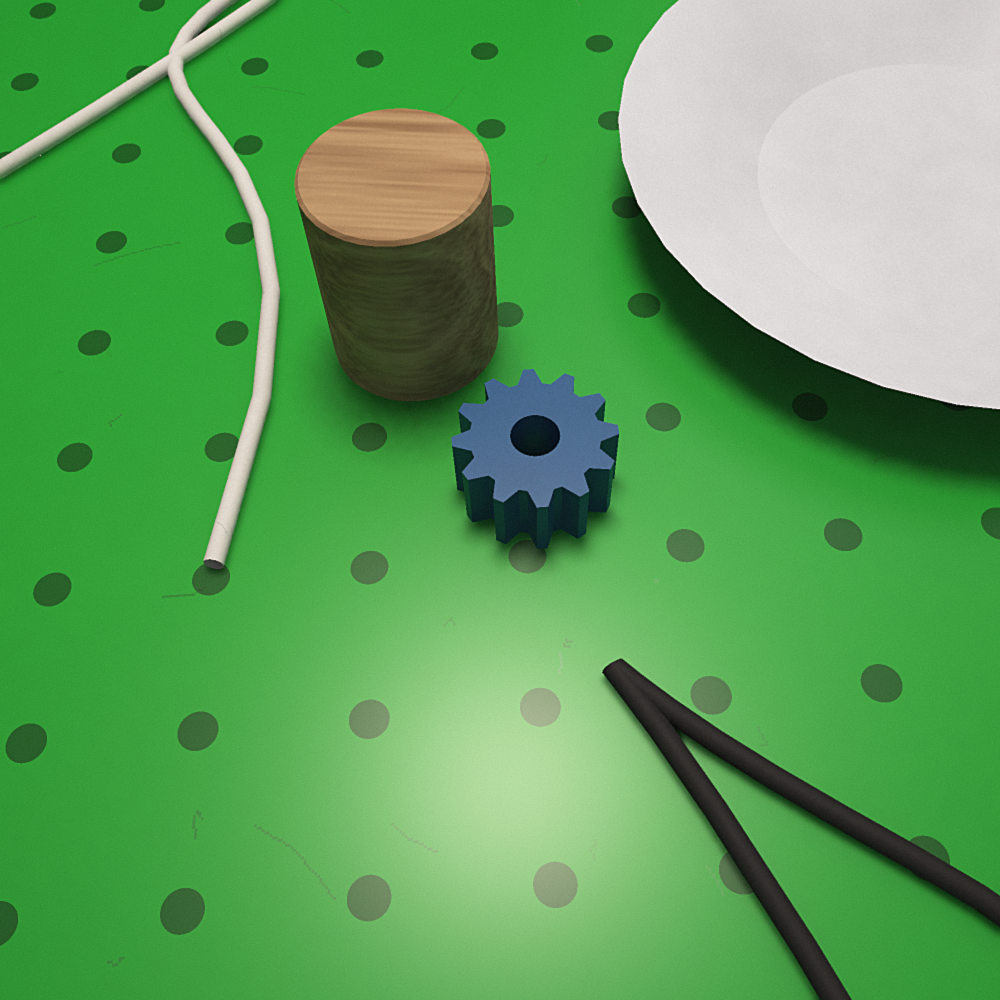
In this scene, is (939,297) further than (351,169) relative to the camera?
Yes

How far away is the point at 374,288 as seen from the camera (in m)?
0.219

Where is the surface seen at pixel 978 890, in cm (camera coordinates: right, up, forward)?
(8.3, -6.7, 18.8)

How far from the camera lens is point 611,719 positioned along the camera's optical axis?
0.691ft

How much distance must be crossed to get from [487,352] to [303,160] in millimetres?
60

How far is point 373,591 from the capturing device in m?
0.226

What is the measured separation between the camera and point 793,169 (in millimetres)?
281

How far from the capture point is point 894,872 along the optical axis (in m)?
0.194

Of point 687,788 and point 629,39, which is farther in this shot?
point 629,39

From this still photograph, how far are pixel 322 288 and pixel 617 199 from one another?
0.300 feet

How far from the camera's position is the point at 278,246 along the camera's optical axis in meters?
0.279

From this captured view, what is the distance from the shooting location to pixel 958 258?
0.865ft

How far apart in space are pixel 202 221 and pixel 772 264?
146 millimetres

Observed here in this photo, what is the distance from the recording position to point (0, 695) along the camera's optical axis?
21.7cm

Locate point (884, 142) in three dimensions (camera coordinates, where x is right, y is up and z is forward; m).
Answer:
(0.101, 0.094, 0.286)

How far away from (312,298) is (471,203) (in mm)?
70

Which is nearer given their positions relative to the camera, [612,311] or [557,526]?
[557,526]
